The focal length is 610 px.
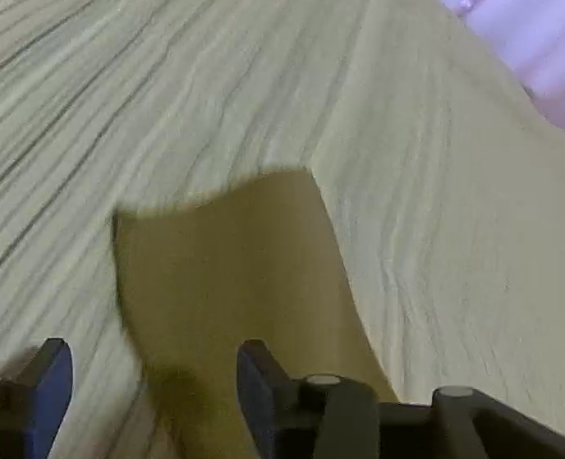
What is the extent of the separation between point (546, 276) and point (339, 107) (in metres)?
0.233

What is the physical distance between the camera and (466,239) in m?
0.379

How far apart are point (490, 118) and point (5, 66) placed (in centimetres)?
46.8

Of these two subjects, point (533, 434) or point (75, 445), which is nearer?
point (533, 434)

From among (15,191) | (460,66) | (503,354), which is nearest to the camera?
(15,191)

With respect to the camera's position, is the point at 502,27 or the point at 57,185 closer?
the point at 57,185

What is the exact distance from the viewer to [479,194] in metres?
0.434

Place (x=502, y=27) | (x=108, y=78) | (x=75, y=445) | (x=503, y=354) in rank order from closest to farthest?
(x=75, y=445)
(x=108, y=78)
(x=503, y=354)
(x=502, y=27)

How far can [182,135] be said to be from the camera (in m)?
0.243

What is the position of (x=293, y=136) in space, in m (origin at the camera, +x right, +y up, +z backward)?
(0.006, 0.045, -0.299)

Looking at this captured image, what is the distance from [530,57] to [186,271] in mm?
1220

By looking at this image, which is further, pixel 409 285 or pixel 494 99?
pixel 494 99

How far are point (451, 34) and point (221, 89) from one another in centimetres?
43.1

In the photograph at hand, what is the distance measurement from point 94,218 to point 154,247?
0.025 meters

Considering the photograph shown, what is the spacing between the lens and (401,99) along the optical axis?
0.420m

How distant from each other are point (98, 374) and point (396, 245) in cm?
19.0

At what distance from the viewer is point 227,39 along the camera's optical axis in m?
0.305

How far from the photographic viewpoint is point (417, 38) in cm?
53.0

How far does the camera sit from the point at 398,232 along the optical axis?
322 mm

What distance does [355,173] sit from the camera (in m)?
0.322

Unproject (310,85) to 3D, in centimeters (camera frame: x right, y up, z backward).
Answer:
(1.7, 8.0, -33.9)

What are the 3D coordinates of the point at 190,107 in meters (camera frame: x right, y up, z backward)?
(-0.038, 0.052, -0.254)

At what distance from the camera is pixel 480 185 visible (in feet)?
1.455
